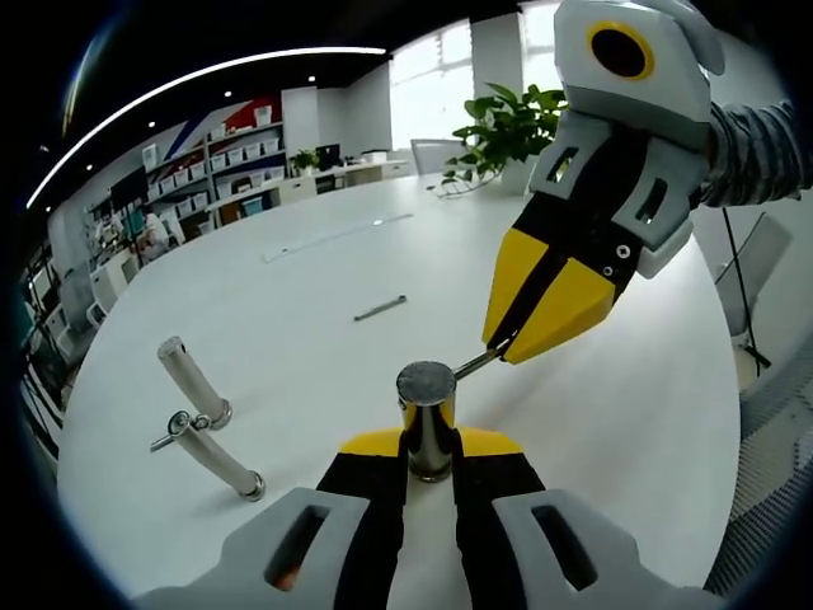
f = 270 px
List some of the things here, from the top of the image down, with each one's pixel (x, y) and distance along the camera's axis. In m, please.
white storage box: [263, 115], 3.166 m
green potted plant: [508, 132], 0.582 m
white storage box: [235, 155], 3.182 m
gray office chair: [431, 156], 1.225 m
black computer monitor: [329, 156], 2.999 m
white storage box: [217, 162], 3.019 m
green potted plant: [304, 162], 2.596 m

